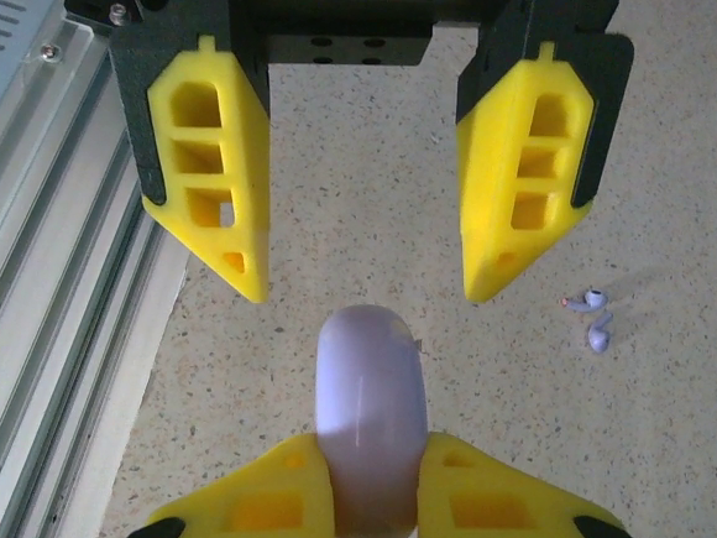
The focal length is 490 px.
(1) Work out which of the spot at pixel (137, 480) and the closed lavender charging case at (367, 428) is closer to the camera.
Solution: the closed lavender charging case at (367, 428)
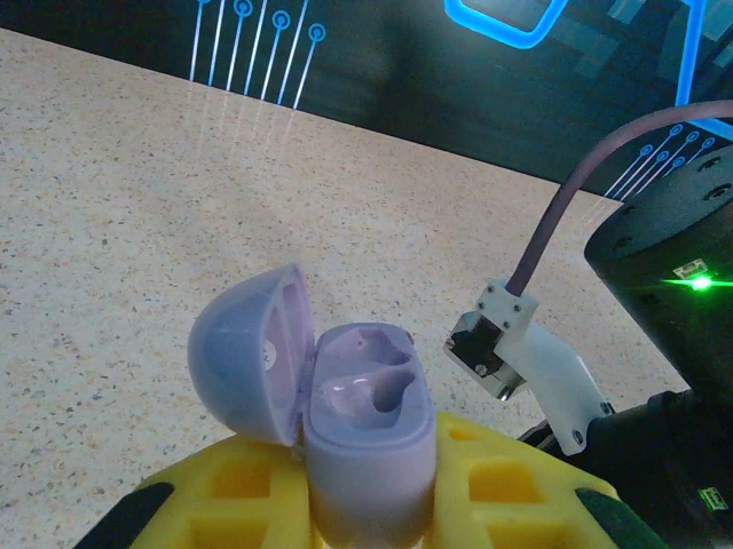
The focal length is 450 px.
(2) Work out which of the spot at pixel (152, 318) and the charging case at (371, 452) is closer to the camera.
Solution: the charging case at (371, 452)
